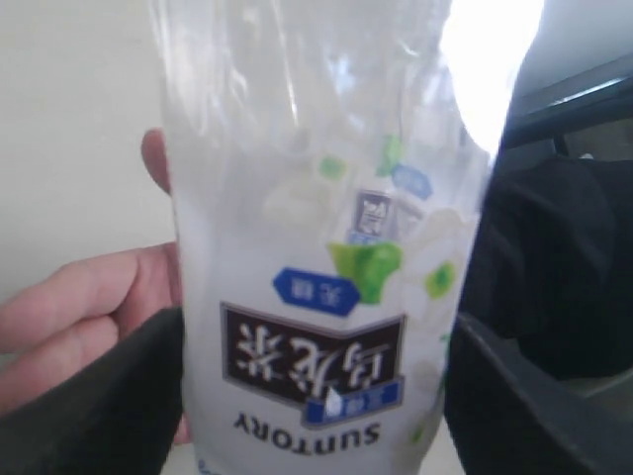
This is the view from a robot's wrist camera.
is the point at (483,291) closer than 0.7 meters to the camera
Yep
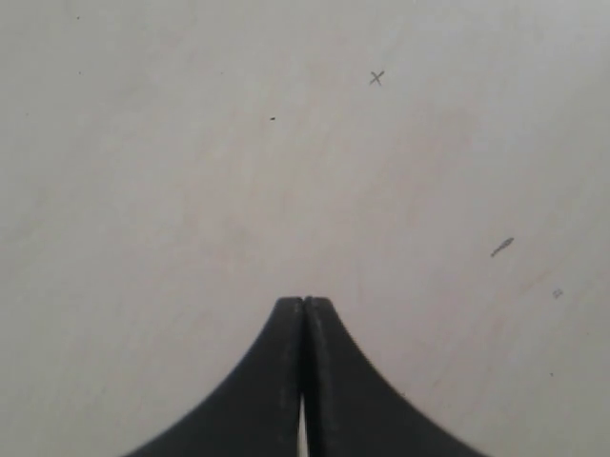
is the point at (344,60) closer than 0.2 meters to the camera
Nope
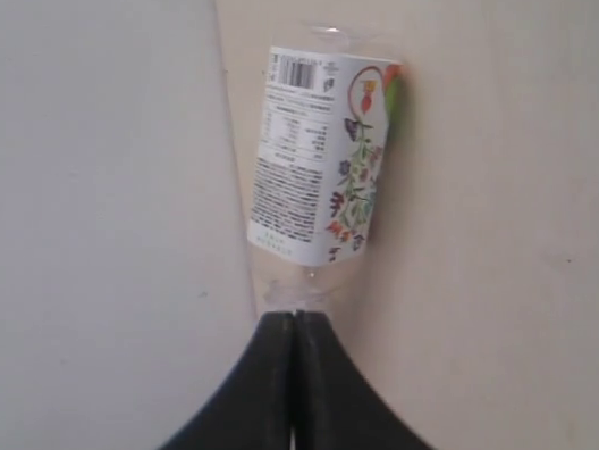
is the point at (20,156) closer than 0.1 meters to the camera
Nope
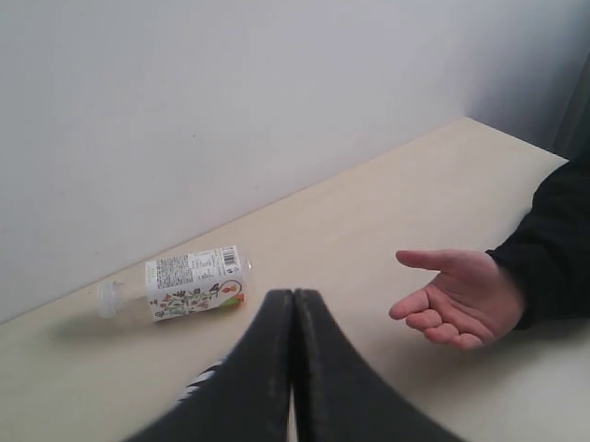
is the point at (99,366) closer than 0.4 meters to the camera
Nope
